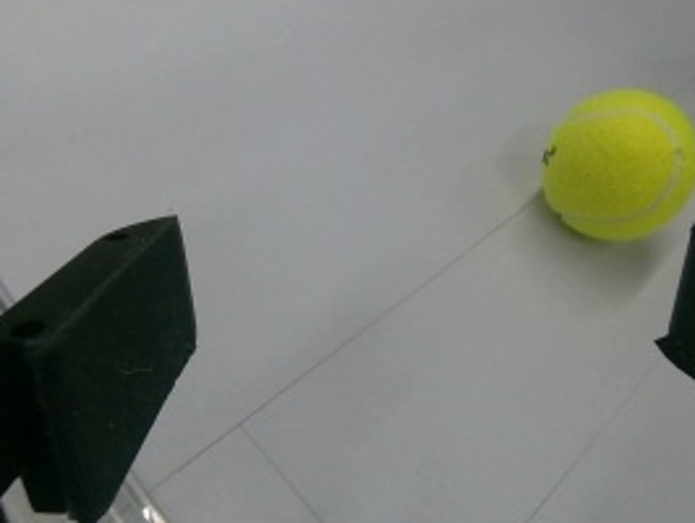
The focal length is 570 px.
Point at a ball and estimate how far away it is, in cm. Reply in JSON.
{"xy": [625, 160], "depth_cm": 22.8}
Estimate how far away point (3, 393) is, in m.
0.063
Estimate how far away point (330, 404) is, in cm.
20.5
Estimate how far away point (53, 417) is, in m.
0.064
